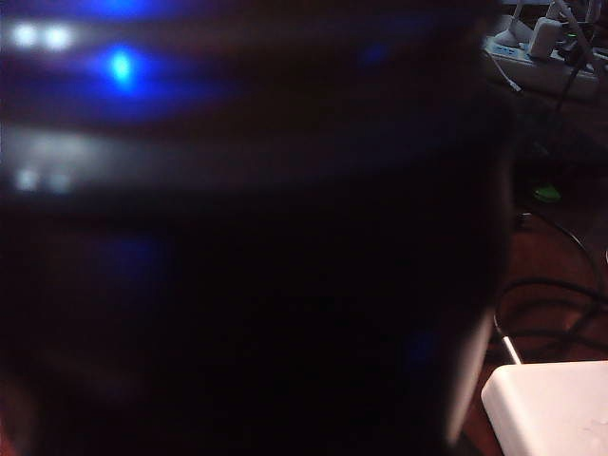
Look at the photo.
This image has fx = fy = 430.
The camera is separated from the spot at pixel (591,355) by 25.4 cm.
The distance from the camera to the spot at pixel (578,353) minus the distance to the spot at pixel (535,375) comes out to 4.5 cm.
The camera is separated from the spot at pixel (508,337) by 23.8 cm.
